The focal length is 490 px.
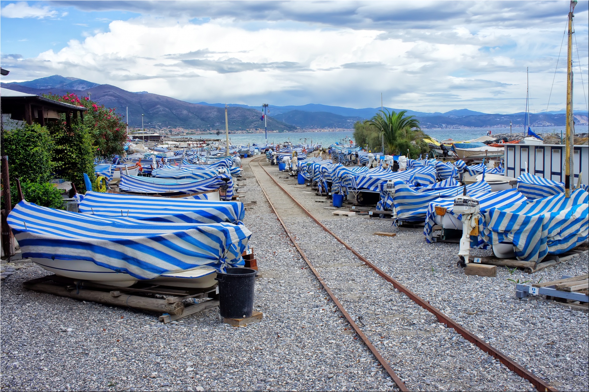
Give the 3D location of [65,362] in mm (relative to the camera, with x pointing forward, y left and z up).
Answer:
(6168, 2854, -2076)

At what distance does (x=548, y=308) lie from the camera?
8.02 meters

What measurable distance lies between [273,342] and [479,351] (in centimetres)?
273

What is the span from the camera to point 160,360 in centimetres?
621

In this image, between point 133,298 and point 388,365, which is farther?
point 133,298

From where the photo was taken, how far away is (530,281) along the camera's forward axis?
9.69 metres

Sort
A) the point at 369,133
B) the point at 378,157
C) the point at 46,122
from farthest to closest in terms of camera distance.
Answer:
the point at 369,133 → the point at 378,157 → the point at 46,122

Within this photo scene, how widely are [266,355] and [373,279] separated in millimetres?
4282

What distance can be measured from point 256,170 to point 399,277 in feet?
141

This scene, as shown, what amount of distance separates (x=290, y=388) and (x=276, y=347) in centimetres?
116

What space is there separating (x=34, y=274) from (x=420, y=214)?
11477mm

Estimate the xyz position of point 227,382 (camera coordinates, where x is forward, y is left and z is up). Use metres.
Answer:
(5.65, 0.76, -2.12)

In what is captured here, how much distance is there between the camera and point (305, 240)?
48.9 feet

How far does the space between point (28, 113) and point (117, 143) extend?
814 inches

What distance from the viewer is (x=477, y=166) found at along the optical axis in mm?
35156

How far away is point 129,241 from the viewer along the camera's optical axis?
316 inches

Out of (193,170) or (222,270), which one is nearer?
(222,270)

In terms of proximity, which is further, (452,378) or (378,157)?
(378,157)

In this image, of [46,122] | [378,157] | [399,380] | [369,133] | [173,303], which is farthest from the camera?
[369,133]

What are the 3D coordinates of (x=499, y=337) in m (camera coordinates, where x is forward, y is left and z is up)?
(6.85, -2.84, -1.96)

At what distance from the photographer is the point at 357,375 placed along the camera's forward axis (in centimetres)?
579

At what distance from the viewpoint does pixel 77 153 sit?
1773 cm

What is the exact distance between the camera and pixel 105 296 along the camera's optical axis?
8.30 m
